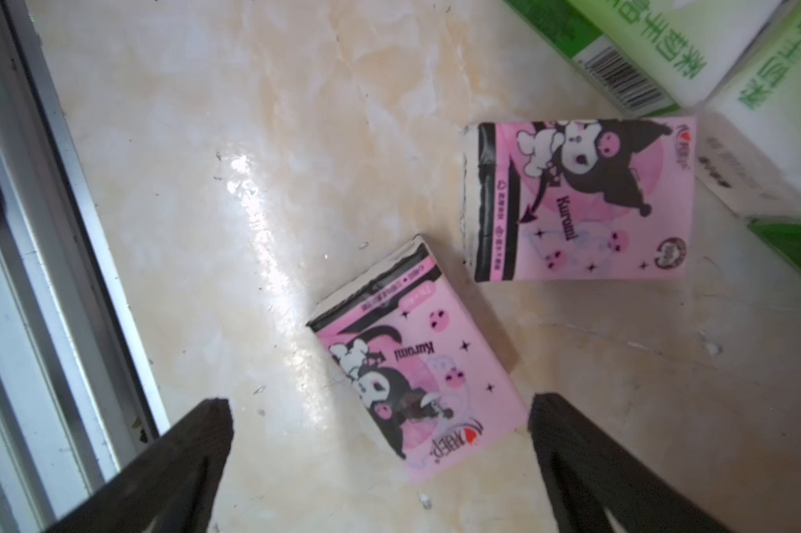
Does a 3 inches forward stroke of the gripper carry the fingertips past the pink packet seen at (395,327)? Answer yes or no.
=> Yes.
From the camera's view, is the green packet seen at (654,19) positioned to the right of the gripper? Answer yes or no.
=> Yes.
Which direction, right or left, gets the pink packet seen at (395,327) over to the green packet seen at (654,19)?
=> Right.
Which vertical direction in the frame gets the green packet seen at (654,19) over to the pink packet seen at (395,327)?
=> Down.
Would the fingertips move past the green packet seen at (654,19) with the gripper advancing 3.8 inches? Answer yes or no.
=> Yes.
